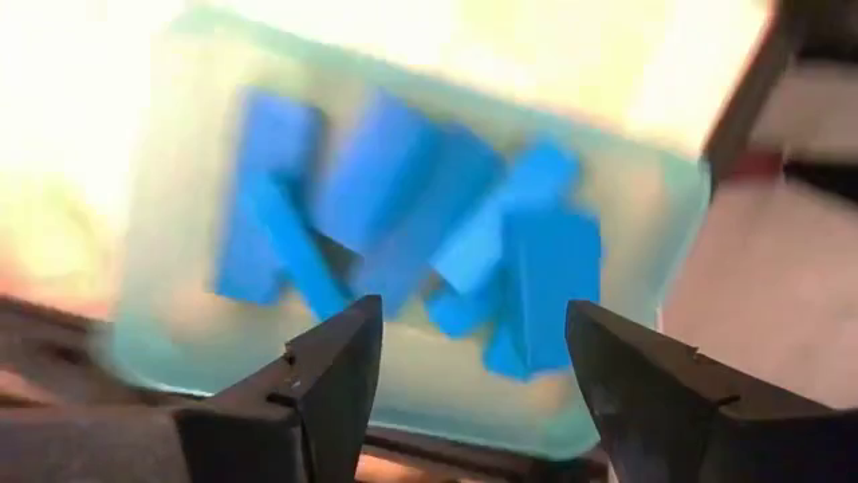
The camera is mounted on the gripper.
Would a block dropped immediately to the image-left of the on-edge blue block near (543, 173) crowd the space between the on-edge blue block near (543, 173) and the blue rectangular block near (266, 200)? Return JSON. Answer: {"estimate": "yes"}
Suppose the blue rectangular block near (266, 200) gets flicked horizontally so it crosses the whole picture before leaving. Does it go left or right? Return JSON. Answer: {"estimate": "right"}
